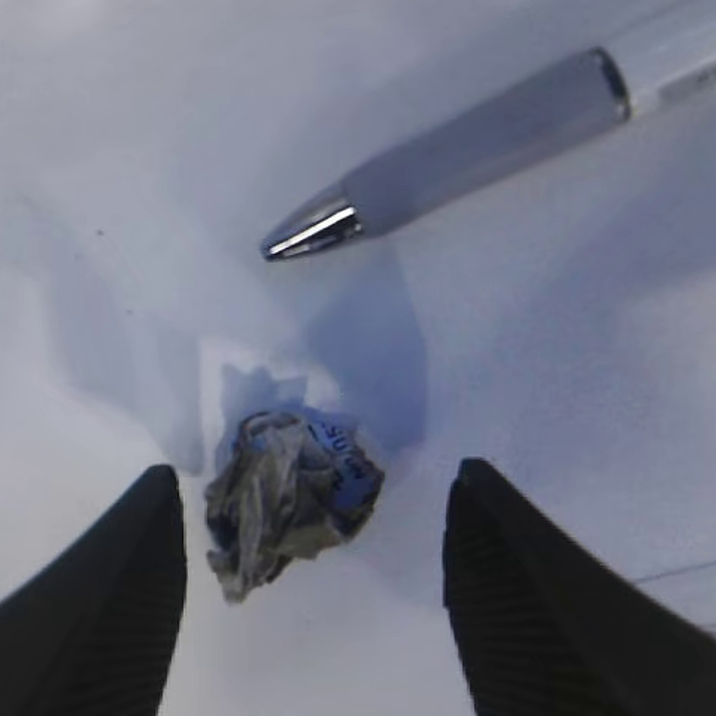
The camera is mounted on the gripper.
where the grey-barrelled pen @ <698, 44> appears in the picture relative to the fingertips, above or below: above
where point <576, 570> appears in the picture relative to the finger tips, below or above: below
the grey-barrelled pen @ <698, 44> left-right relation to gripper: right
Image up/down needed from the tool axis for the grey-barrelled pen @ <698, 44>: up
